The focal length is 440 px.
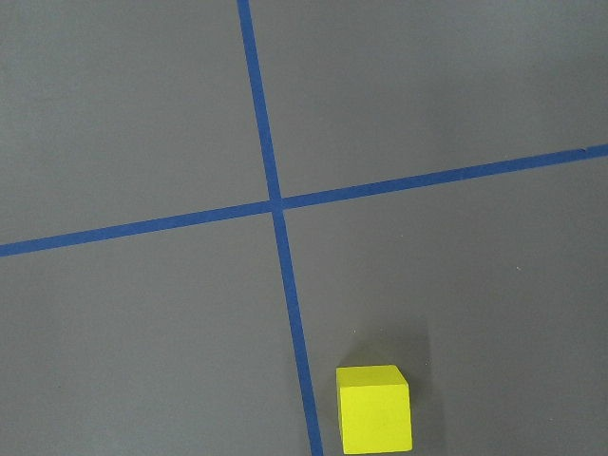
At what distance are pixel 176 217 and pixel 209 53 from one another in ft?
0.47

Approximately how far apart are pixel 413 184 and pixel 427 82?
89 millimetres

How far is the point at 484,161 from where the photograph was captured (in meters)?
0.38

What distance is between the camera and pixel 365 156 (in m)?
0.38

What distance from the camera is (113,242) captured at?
1.238 feet

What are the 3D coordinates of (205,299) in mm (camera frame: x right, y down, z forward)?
(-84, 59, 376)

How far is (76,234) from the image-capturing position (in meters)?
0.38

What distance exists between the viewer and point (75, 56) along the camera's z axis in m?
0.38

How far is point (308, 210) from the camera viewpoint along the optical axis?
1.234 ft

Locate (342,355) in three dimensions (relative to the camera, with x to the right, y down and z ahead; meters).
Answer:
(0.033, 0.107, 0.373)

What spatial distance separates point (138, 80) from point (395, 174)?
236mm

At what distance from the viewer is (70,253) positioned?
0.38 meters

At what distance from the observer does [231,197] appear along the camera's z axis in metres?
0.38

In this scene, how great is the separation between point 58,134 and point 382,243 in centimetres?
29.4

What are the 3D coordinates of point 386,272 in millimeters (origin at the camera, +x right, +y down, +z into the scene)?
(70, 36, 375)

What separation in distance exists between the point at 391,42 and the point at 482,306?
0.781ft

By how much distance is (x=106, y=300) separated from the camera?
376 mm

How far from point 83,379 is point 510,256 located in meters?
0.38
